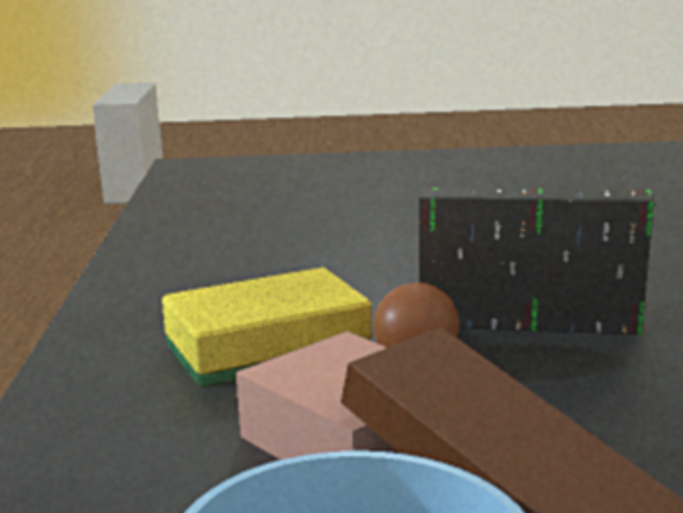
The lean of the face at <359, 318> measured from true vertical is 1°.
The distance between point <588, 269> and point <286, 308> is 16 centimetres.
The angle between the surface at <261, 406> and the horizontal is 90°.
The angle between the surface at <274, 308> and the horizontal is 1°.
